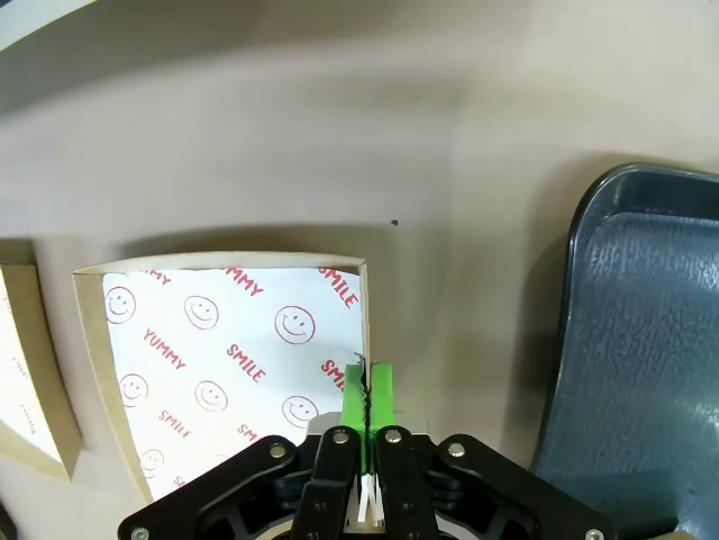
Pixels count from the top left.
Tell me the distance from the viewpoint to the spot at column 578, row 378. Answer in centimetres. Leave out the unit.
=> 16.3
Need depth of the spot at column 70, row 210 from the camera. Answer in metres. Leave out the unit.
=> 0.173
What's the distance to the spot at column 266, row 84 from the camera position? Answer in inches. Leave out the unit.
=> 5.9
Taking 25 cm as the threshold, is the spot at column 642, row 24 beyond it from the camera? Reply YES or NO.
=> NO
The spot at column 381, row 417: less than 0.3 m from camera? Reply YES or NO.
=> YES
